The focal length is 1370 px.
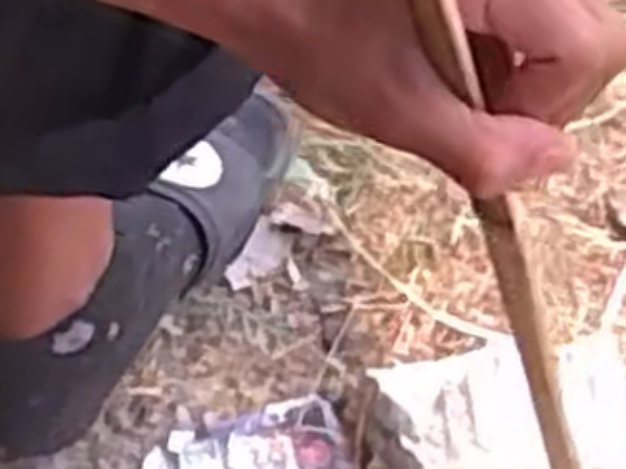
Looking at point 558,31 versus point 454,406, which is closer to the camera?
point 558,31

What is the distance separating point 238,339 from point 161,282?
0.313 ft

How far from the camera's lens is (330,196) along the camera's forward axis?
0.815 m

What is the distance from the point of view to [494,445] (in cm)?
71.1

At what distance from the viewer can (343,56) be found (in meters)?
0.385

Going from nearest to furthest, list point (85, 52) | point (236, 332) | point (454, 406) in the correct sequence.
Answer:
1. point (85, 52)
2. point (454, 406)
3. point (236, 332)

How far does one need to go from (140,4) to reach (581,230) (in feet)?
1.585

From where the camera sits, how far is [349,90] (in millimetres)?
388

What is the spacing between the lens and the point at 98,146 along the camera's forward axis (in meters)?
0.540

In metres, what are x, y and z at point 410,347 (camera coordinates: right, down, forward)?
(0.056, 0.065, 0.783)

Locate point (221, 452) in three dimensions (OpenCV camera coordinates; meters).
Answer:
(-0.050, 0.119, 0.741)

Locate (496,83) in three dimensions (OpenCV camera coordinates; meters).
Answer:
(0.051, -0.042, 0.384)

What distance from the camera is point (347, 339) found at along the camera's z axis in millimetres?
787

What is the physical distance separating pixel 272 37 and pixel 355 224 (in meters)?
0.420

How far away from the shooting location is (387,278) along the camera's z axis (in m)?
0.796

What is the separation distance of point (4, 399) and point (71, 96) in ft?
0.676

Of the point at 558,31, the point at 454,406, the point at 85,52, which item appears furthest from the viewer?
the point at 454,406

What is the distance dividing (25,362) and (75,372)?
2.8cm

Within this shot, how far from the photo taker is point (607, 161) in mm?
852

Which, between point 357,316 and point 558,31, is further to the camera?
point 357,316

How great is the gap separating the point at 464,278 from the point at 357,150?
10.4 centimetres

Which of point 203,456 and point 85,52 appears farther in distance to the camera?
point 203,456

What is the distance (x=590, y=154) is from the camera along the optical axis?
2.797 feet
